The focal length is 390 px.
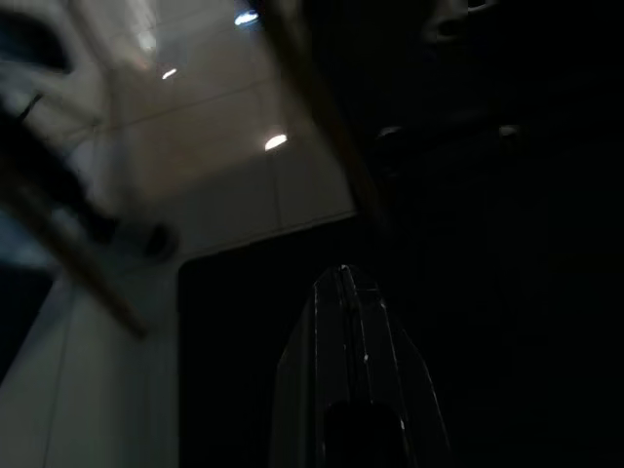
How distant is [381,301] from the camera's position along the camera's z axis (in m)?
0.090

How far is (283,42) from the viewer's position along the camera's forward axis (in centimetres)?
50.8

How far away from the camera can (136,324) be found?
88.5 centimetres

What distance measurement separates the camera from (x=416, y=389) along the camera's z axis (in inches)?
2.81

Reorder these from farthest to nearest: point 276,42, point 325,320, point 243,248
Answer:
point 243,248, point 276,42, point 325,320

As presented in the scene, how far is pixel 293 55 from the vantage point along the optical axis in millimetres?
525

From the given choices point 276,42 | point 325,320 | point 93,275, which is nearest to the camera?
point 325,320

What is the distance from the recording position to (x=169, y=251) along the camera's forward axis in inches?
39.59

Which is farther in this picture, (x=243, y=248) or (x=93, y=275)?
(x=243, y=248)

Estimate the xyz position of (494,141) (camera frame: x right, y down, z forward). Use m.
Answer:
(0.420, -0.219, 0.908)

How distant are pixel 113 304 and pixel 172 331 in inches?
5.48

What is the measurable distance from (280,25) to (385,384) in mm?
513

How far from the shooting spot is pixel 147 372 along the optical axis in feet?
2.797

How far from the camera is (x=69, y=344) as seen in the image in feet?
3.087

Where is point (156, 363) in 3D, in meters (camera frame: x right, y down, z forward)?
(-0.344, 0.278, 0.858)

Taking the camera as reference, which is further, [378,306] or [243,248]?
[243,248]

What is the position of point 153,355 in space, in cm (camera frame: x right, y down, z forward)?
(-35.5, 26.3, 86.8)

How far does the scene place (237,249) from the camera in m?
0.948

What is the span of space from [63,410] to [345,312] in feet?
3.367

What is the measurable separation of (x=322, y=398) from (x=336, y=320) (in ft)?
0.059

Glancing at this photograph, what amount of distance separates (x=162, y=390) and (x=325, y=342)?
0.872 meters

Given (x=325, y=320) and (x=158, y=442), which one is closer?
(x=325, y=320)
